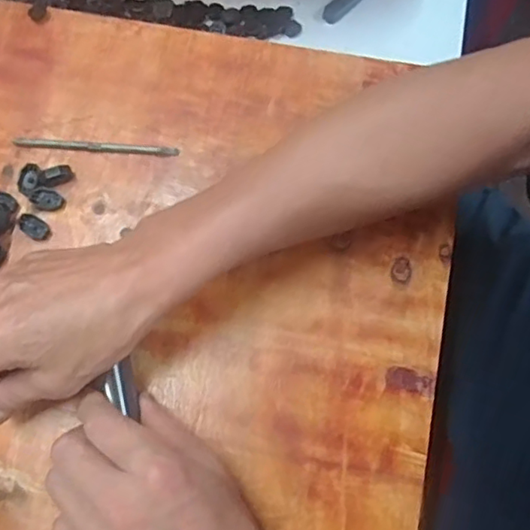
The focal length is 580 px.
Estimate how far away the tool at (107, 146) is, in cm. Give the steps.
Edges: (13, 141), (178, 154)
Physical span across the view ≈ 11.7 cm
Apparent span = √((178 - 13)² + (154 - 141)²) = 166 px
Depth = focal length × physical span / apparent span = 580 × 11.7 / 166 = 40.9 cm
